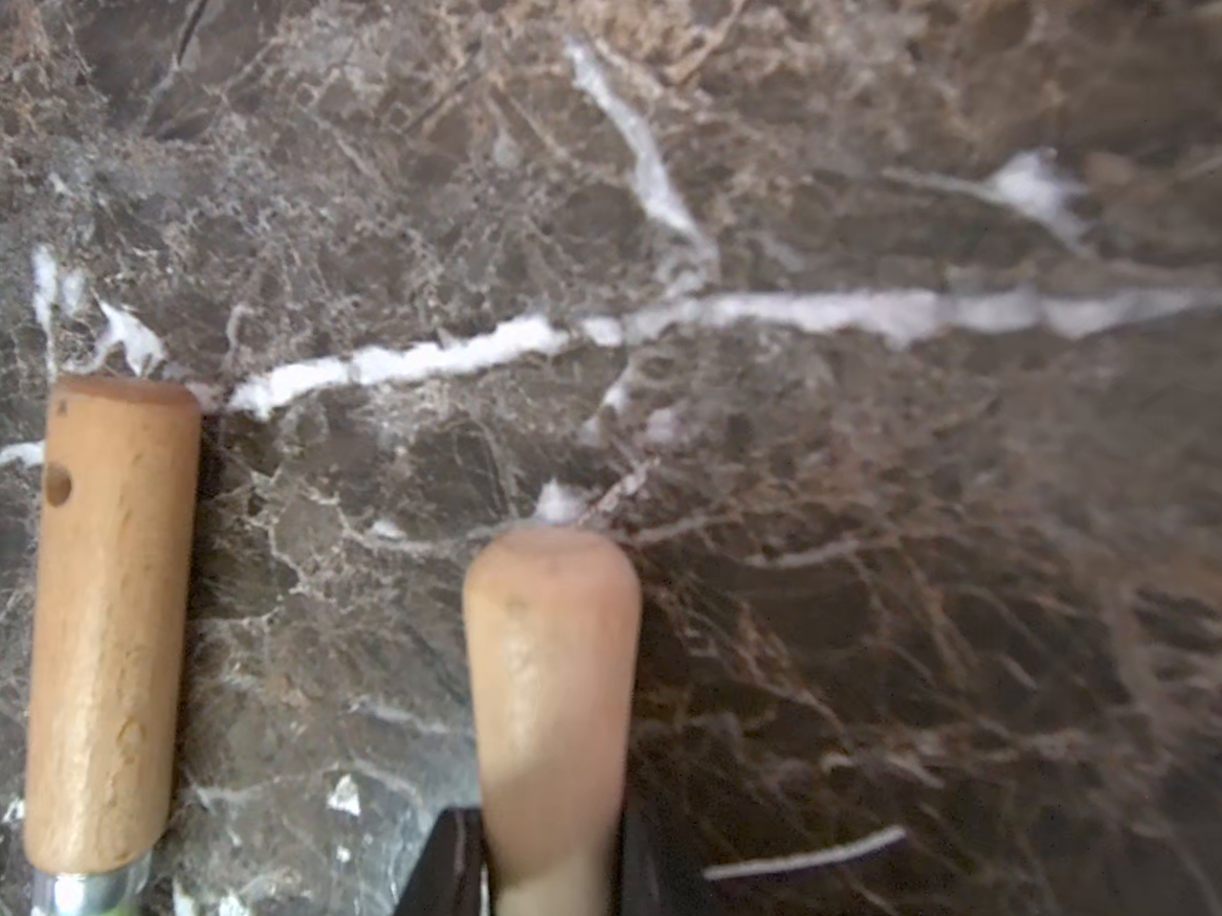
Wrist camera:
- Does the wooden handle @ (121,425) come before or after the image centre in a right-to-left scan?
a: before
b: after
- b: after
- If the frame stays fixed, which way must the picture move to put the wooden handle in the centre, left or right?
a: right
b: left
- a: right
